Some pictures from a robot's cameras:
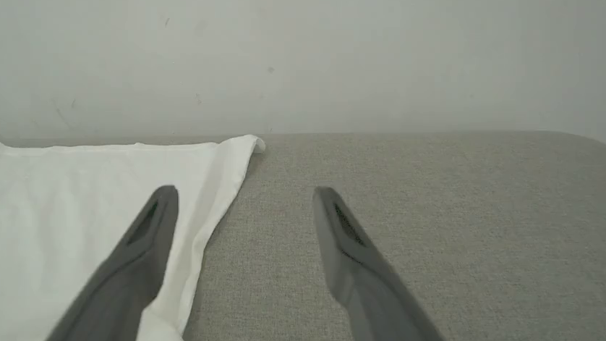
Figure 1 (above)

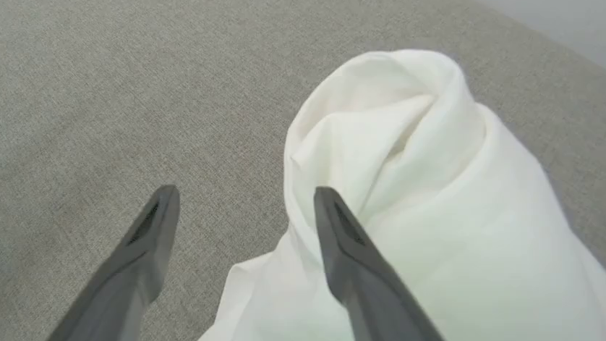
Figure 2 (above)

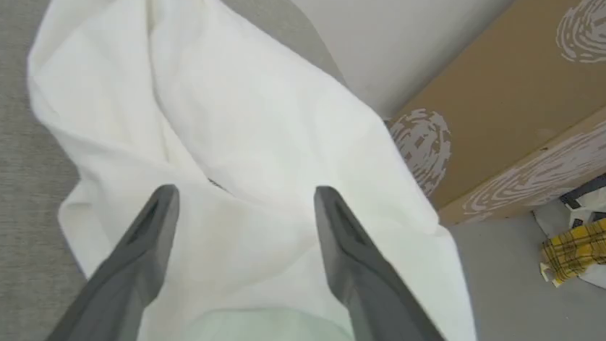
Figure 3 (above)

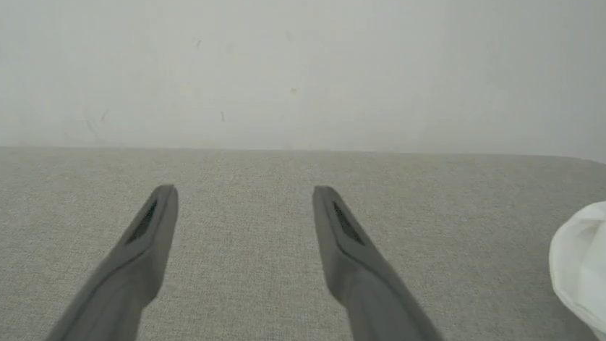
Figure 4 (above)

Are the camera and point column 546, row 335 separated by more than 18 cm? Yes.
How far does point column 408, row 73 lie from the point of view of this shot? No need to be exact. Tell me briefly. Roughly 57 cm from the viewpoint.
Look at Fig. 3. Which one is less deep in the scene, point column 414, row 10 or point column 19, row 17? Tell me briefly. The closer one is point column 19, row 17.
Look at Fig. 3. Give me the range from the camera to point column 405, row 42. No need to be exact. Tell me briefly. 74 cm.
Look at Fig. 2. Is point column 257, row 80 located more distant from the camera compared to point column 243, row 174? Yes.
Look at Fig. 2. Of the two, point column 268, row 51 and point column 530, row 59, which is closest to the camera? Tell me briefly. Point column 268, row 51 is closest.
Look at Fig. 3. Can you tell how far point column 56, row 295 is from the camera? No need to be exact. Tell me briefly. That's 12 cm.
